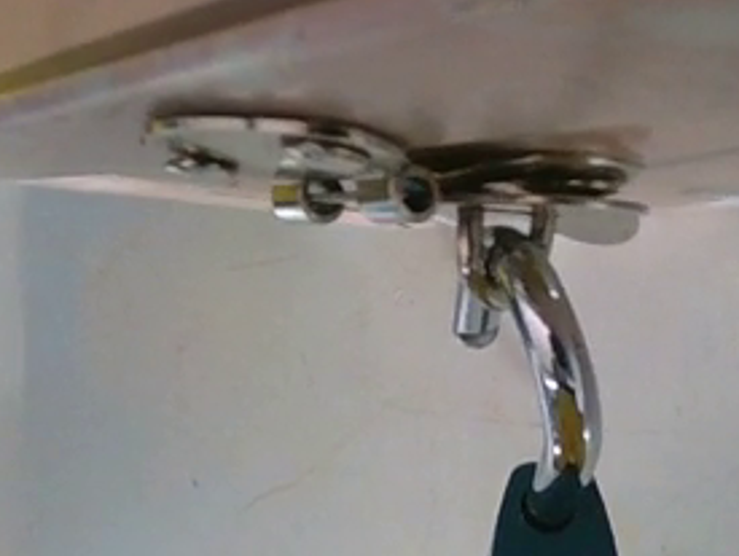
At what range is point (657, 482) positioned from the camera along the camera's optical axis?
13.3cm

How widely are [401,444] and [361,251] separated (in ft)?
0.116

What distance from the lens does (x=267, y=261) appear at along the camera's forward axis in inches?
8.59

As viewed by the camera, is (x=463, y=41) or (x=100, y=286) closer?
(x=463, y=41)

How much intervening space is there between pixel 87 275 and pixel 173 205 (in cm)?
5.4

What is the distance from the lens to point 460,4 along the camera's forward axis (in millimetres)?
47

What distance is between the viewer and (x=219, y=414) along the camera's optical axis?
232 millimetres

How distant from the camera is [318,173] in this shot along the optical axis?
0.076m

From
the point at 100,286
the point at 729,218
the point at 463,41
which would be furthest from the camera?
the point at 100,286

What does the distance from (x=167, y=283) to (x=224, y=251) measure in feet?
0.091

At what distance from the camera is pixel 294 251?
0.688 feet

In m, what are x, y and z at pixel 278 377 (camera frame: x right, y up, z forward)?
(-0.017, -0.020, 0.213)

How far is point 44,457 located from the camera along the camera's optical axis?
12.53 inches

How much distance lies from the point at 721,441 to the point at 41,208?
24.7cm

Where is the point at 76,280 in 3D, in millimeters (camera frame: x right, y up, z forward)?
(-78, -1, 303)

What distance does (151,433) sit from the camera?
0.851 ft

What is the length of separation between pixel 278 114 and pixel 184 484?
0.187 m

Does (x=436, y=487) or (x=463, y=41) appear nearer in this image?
(x=463, y=41)

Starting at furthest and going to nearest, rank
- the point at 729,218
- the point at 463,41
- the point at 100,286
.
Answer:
1. the point at 100,286
2. the point at 729,218
3. the point at 463,41

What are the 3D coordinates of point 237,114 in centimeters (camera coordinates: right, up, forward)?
(-0.8, 1.1, 7.2)

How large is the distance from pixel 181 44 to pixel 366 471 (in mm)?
133

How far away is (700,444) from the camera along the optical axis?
12.8 centimetres
